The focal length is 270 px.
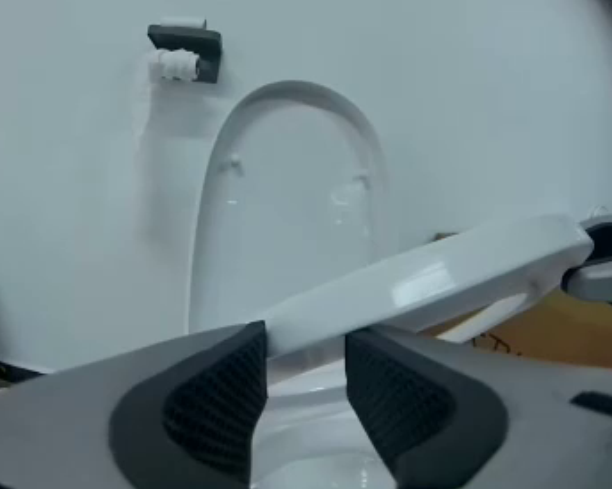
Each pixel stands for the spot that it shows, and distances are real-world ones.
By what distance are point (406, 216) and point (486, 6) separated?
0.92 metres

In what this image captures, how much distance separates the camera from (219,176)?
0.43 m

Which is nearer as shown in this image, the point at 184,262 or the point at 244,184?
the point at 244,184

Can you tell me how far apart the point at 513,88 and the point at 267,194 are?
1.09 meters

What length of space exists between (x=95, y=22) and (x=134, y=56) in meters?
0.17

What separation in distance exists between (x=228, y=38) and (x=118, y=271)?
26.74 inches

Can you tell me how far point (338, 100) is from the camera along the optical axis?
1.544ft

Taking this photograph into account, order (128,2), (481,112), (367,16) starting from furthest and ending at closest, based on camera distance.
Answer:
(481,112), (367,16), (128,2)

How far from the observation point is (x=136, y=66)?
1.641 feet

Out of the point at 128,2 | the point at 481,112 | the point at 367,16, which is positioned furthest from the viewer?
the point at 481,112

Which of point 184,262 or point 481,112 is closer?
point 184,262

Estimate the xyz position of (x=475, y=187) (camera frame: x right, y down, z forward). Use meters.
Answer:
(0.610, -0.184, 0.856)

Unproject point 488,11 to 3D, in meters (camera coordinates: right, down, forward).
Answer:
(0.733, -0.868, 0.681)

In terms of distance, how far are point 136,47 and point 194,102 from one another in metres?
0.22

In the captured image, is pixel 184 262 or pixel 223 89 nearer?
pixel 223 89

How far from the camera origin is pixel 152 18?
47.0 cm

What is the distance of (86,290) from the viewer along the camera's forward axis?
0.63 m

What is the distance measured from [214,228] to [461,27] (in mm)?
1040

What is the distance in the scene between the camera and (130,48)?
1.583 ft

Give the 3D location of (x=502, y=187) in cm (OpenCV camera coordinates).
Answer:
(76.5, -19.3, 89.5)

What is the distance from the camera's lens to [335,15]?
0.58 metres

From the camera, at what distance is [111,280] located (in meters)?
0.64

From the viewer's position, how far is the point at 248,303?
18.58 inches
